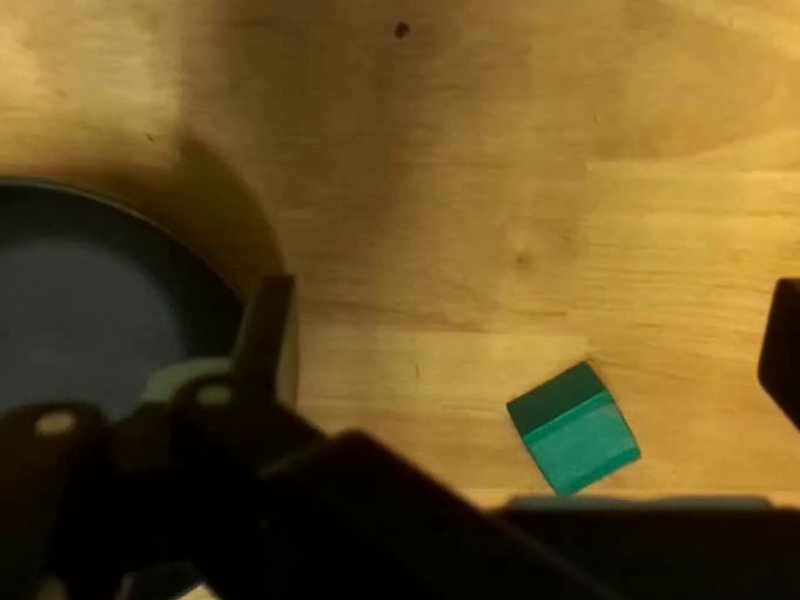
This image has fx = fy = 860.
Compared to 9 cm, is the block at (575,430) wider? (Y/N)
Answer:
N
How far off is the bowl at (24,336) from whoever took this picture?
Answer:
13.0 in
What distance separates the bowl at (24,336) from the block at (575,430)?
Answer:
8.8 in
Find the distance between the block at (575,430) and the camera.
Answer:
14.0 in
